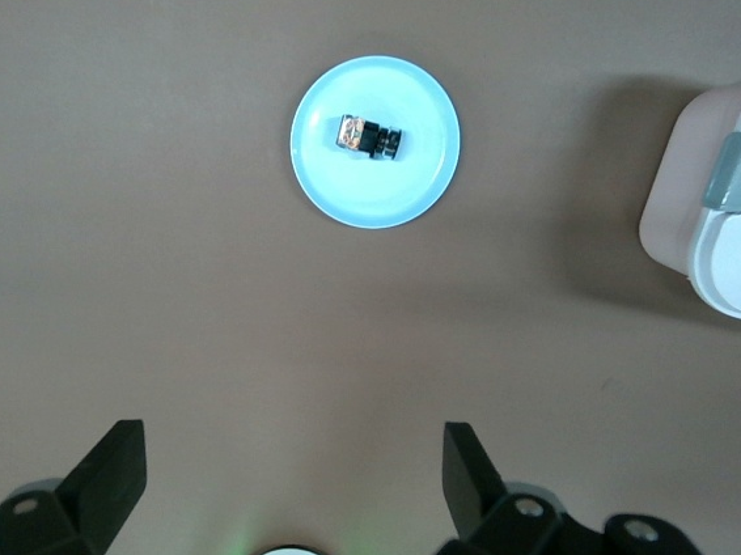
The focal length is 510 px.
Given the wrist camera frame, should the end effector be moved up or down to point directly at the blue plate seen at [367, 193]? Up
Report the depth value at the blue plate. Measure in cm. 58.2 cm
The blue plate - right of the hand or not? True or false? True
